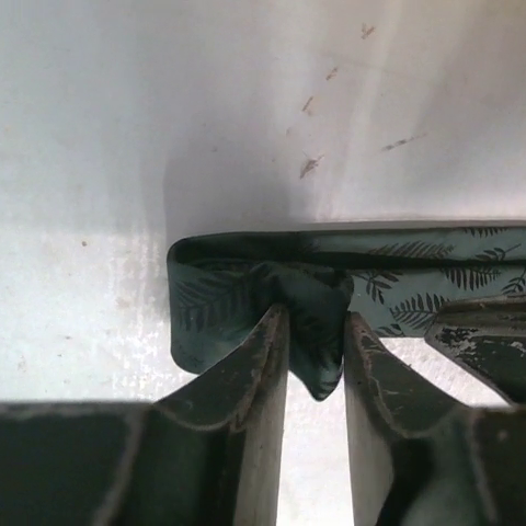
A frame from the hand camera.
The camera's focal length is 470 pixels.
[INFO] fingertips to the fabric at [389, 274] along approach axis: 3.0 cm.
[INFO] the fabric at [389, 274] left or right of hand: Right.
